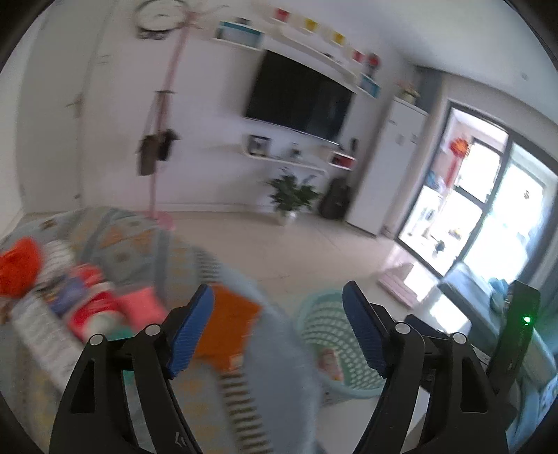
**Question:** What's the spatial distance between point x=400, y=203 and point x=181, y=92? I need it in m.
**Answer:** 2.67

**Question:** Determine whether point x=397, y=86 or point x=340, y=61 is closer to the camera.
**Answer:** point x=340, y=61

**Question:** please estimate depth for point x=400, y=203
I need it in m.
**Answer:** 2.43

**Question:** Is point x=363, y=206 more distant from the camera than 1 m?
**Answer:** Yes.

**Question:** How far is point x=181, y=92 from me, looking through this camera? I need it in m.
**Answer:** 1.25

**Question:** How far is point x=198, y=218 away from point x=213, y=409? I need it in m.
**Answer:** 1.79

